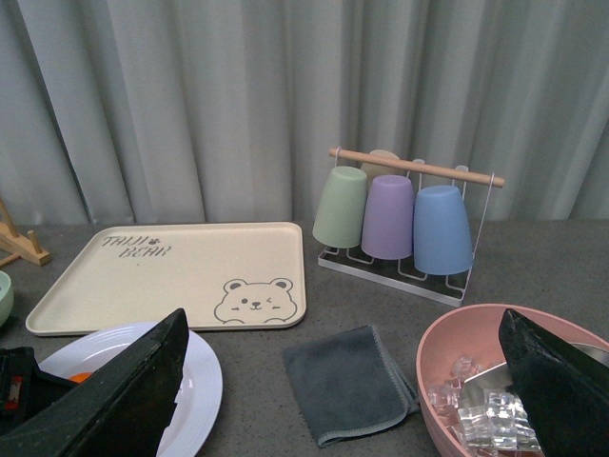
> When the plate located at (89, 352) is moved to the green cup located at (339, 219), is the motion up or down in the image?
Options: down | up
up
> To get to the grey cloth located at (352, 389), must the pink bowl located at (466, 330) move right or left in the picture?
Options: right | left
left
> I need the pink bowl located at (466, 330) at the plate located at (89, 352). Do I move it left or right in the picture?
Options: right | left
left
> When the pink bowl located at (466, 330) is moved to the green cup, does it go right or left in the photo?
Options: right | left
left
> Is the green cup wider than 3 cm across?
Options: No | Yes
Yes
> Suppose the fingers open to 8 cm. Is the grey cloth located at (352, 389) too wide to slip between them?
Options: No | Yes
Yes
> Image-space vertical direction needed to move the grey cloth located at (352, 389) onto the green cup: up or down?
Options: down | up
up
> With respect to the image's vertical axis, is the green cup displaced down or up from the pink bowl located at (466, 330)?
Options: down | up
up
